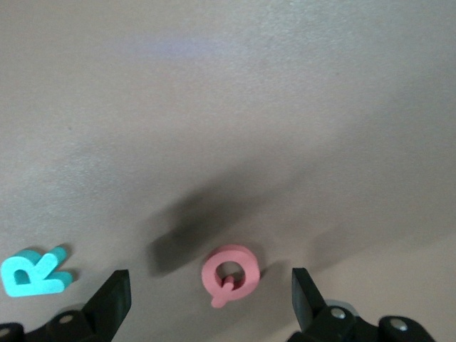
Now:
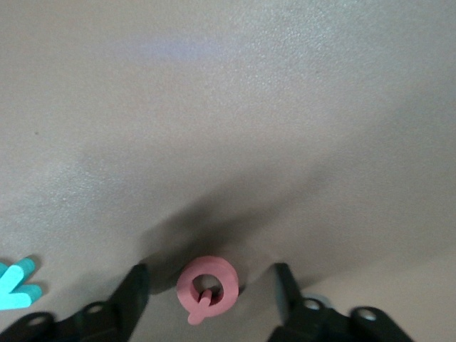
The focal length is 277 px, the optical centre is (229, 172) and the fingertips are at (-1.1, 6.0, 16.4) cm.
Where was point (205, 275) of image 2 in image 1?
[228, 262]
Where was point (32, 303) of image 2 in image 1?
[64, 289]
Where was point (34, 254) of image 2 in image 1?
[65, 243]
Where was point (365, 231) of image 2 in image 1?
[371, 219]
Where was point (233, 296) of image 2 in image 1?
[254, 280]
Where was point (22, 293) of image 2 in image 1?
[55, 280]
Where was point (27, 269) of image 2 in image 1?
[60, 257]
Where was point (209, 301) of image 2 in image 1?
[231, 286]
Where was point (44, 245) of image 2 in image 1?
[75, 234]
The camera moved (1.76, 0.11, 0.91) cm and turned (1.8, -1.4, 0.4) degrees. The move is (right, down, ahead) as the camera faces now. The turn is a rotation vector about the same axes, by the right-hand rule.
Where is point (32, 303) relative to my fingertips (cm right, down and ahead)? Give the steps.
Match in image 1: (64, 289)
Lens distortion: small
With the camera's turn undone = (64, 289) rotated by (-1.8, 1.4, -0.4) degrees = (72, 299)
Parallax in x = 72 - 32 = 40 px
Pixels from centre = 72 - 229 = -157 px
Depth = (focal length · move right - pixels from centre · move ahead) / parallax = (277 · 1.76 - (-157) · 0.91) / 40 = (487.52 - (-142.87)) / 40 = 630.39 / 40 = 15.8 cm
Right of the camera ≈ -11.4 cm
Down from the camera ≈ 7.6 cm
Offset = (right, down, depth) - fingertips = (-11.4, 7.6, 15.8) - (-1.1, 6.0, 16.4) = (-10.3, 1.6, -0.6) cm
Between the fingers? no
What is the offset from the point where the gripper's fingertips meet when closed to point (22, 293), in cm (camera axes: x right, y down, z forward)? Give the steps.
Match in image 1: (55, 280)
Lens distortion: small
With the camera's turn undone = (55, 280) rotated by (-1.8, 1.4, -0.4) degrees = (63, 290)
Parallax in x = 63 - 22 = 41 px
Pixels from centre = 63 - 229 = -166 px
Depth = (focal length · move right - pixels from centre · move ahead) / parallax = (277 · 1.76 - (-166) · 0.91) / 41 = (487.52 - (-151.06)) / 41 = 638.58 / 41 = 15.6 cm
Right of the camera ≈ -11.8 cm
Down from the camera ≈ 7.0 cm
Offset = (right, down, depth) - fingertips = (-11.8, 7.0, 15.6) - (-1.1, 6.0, 16.4) = (-10.7, 1.0, -0.8) cm
Between the fingers? no
